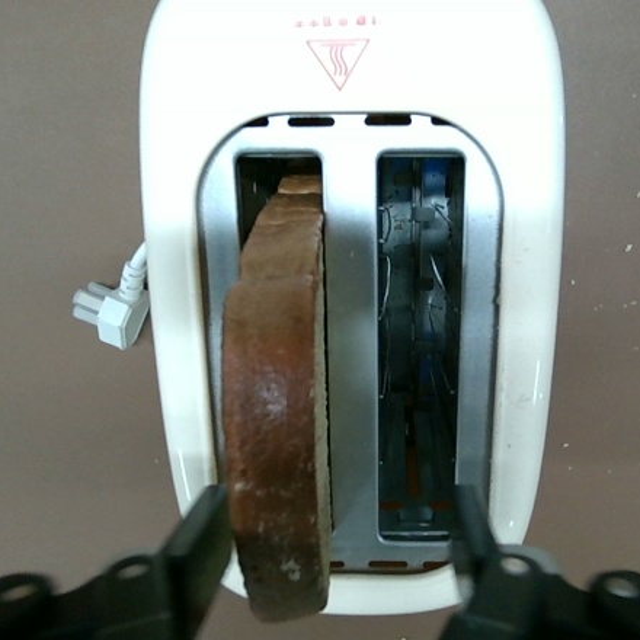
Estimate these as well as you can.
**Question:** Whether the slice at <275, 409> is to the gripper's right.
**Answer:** no

